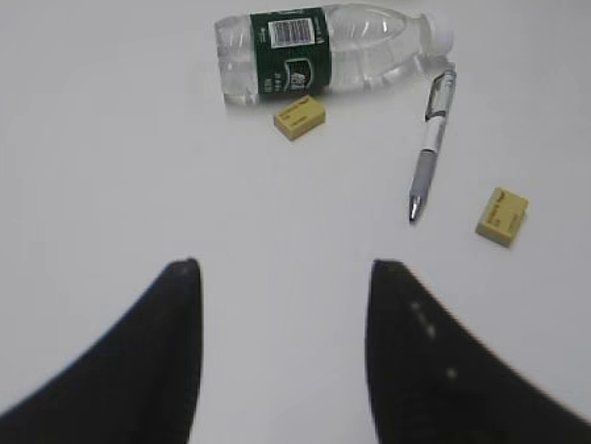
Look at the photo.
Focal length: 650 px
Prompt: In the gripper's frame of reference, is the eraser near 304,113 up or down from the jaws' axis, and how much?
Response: It's 7.7 cm down in the gripper's frame.

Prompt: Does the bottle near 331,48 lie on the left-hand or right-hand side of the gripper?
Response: Going by the photo, right.

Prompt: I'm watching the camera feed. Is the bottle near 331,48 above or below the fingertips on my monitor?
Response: The bottle near 331,48 appears above the fingertips in the photo.

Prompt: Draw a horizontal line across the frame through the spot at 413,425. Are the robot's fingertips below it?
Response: No.

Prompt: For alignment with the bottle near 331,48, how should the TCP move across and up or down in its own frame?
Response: Go 3.9 cm right and 3.2 cm down.

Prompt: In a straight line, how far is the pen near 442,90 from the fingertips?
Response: 37.8 cm away.

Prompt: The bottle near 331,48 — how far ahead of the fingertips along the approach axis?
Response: 34.8 cm forward.

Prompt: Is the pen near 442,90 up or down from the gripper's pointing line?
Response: Shift down.

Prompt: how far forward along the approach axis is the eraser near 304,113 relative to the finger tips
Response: 33.6 cm or so.

